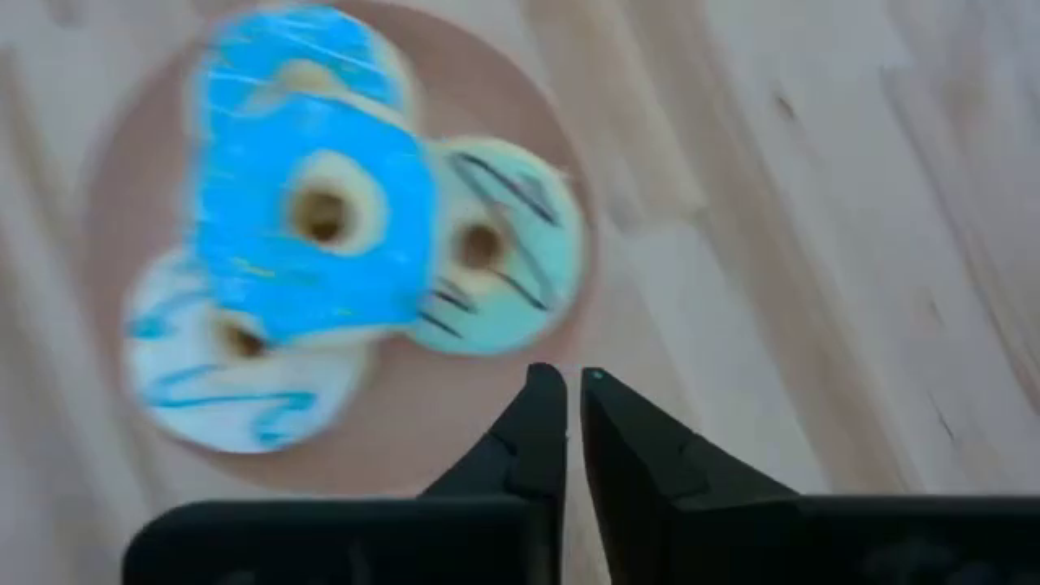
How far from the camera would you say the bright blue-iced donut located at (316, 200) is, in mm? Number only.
160
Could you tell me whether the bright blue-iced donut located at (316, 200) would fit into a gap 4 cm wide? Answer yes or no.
No
